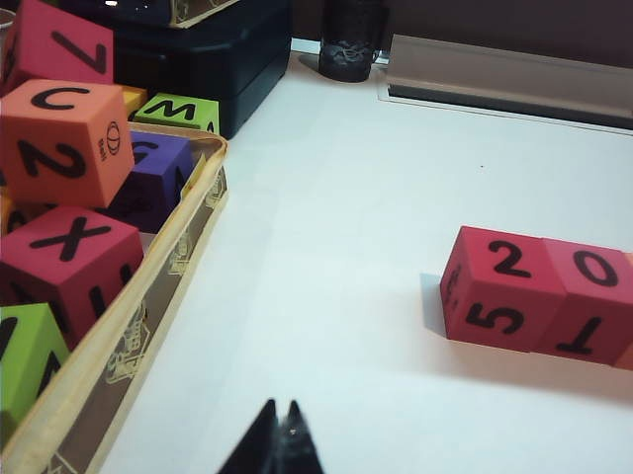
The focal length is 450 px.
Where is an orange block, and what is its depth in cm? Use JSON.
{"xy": [66, 142], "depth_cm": 22.5}
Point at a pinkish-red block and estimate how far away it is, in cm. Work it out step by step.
Position in the image: (591, 325)
Opposite edges: (583, 359), (591, 246)
Size in pixels = sqrt((591 - 583)**2 + (359 - 246)**2) = 113 px
Actual size ~ 6.8 cm
Depth = focal length * actual size / size in pixels = 450 * 6.8 / 113 = 27.1 cm
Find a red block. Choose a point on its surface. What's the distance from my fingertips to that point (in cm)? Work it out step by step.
Where the fingertips would meet: pixel (280, 418), depth ~ 9.5 cm
Red block: pixel (501, 290), depth ~ 24.5 cm
Forward = object depth - fingertip depth = 24.5 - 9.5 = 15.0 cm
Right of the fingertips ~ 10.6 cm
Down from the fingertips ~ -0.9 cm
Straight-line distance = sqrt(forward**2 + right**2 + down**2) = sqrt(15.0**2 + 10.6**2 + (-0.9)**2) = 18.4 cm
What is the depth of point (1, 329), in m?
0.18
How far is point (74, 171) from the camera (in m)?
0.23
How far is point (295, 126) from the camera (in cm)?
48.9
